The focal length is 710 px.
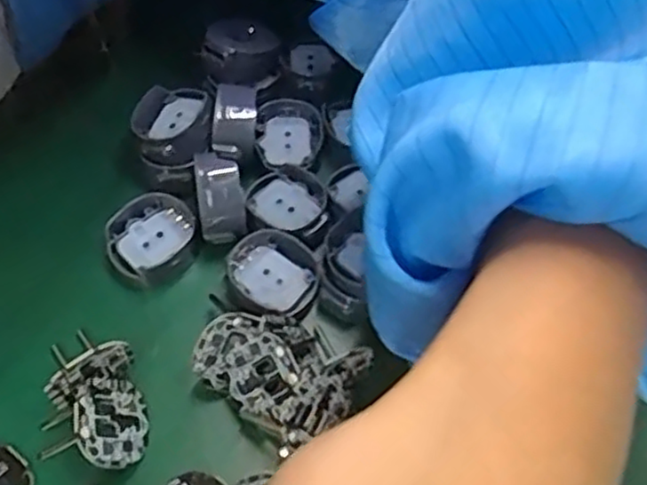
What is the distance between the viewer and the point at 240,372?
7.99 inches

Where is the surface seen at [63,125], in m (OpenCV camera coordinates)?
(-0.092, -0.042, 0.250)

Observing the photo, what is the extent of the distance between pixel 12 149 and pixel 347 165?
0.377 ft

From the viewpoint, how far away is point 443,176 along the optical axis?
12.5 centimetres

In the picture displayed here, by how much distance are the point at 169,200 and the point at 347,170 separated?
6.1 centimetres

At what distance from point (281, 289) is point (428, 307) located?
3.45 inches

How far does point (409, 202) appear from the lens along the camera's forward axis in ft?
0.430

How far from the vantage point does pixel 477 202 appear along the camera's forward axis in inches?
4.75

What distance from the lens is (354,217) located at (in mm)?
224

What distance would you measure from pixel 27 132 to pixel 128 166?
36 millimetres

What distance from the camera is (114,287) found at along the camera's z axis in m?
0.230

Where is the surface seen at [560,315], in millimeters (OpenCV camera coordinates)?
(38, 12, 115)

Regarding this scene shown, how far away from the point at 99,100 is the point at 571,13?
170 mm

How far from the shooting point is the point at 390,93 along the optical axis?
18.3 cm

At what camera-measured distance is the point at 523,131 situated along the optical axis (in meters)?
0.118

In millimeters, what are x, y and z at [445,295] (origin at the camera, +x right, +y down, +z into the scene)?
(25, 10, 143)

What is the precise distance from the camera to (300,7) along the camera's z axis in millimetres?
278
